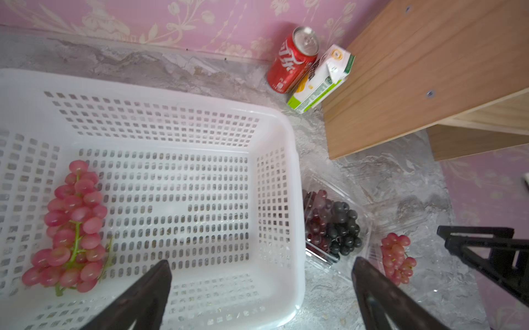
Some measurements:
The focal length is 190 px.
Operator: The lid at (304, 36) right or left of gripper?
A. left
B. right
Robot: B
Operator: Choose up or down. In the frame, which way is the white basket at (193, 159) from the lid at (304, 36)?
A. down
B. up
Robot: A
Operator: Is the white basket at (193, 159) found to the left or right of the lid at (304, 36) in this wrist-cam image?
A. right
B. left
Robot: B
